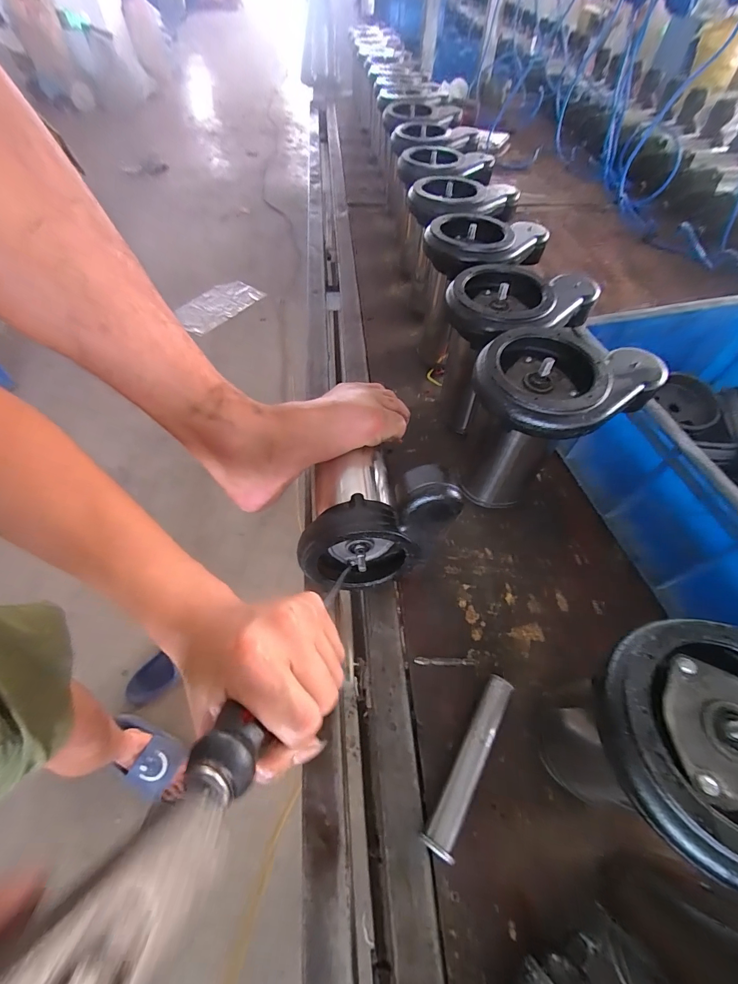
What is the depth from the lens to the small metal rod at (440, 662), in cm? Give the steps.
Edge pixels: (413, 661), (475, 663)
Actual size across the view ≈ 6.1 cm
Size in the image = √((475 − 413)² + (663 − 661)²) = 62 px
Focal length ≈ 380 px
Depth = focal length × actual size / size in the image = 380 × 6.1 / 62 = 37.4 cm
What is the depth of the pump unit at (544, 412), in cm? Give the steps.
Edge pixels: (464, 497), (655, 355)
Actual size across the view ≈ 26.5 cm
Size in the image = √((655 − 464)² + (497 − 355)²) = 238 px
Depth = focal length × actual size / size in the image = 380 × 26.5 / 238 = 42.3 cm
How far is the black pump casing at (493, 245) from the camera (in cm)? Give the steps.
Edge pixels: (424, 253), (547, 229)
Actual size across the view ≈ 16.9 cm
Size in the image = √((547 − 424)² + (253 − 229)²) = 125 px
Depth = focal length × actual size / size in the image = 380 × 16.9 / 125 = 51.4 cm
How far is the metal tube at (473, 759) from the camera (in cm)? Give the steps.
Edge pixels: (498, 675), (435, 855)
Actual size across the view ≈ 16.4 cm
Size in the image = √((498 − 435)² + (855 − 675)²) = 191 px
Depth = focal length × actual size / size in the image = 380 × 16.4 / 191 = 32.6 cm
